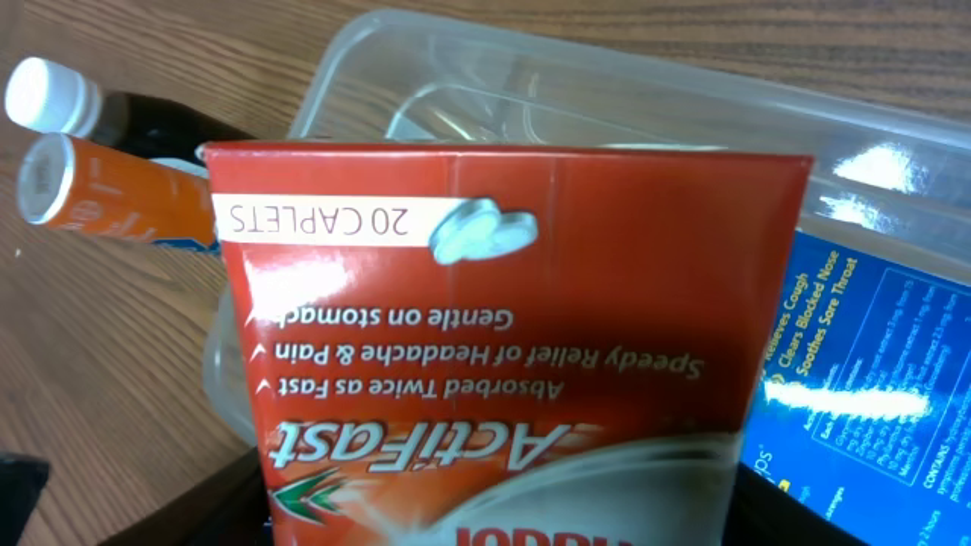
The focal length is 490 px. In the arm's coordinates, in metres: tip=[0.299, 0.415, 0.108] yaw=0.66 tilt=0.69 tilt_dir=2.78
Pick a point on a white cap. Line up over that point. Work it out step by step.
White cap: pixel (52, 100)
Spot straight below the gripper: (480, 451)
Offset right in the image ≈ -0.201 m
Offset up in the image ≈ 0.118 m
Image right, in the arm's axes = (cos(yaw), sin(yaw)) = (cos(0.66), sin(0.66)) = (0.790, 0.613)
Image up, in the arm's axes = (-sin(yaw), cos(yaw)) = (-0.613, 0.790)
Move = offset right × image right + offset up × image up = -0.201 × (0.790, 0.613) + 0.118 × (-0.613, 0.790) = (-0.231, -0.030) m
Goal = tip + move = (0.299, 0.415) + (-0.231, -0.030) = (0.068, 0.385) m
Length of the move = √((-0.231)² + (-0.030)²) = 0.233 m
Lined up before moving (within 0.02 m)? 0.233 ≥ 0.02, so no
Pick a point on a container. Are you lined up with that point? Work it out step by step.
Container: pixel (427, 78)
Spot straight below the gripper: (480, 451)
Offset right in the image ≈ -0.083 m
Offset up in the image ≈ 0.158 m
Image right, in the arm's axes = (cos(yaw), sin(yaw)) = (cos(0.66), sin(0.66)) = (0.790, 0.613)
Image up, in the arm's axes = (-sin(yaw), cos(yaw)) = (-0.613, 0.790)
Move = offset right × image right + offset up × image up = -0.083 × (0.790, 0.613) + 0.158 × (-0.613, 0.790) = (-0.162, 0.074) m
Goal = tip + move = (0.299, 0.415) + (-0.162, 0.074) = (0.137, 0.489) m
Length of the move = √((-0.162)² + 0.074²) = 0.178 m
Lined up (within 0.02 m)? 0.178 ≥ 0.02, so no
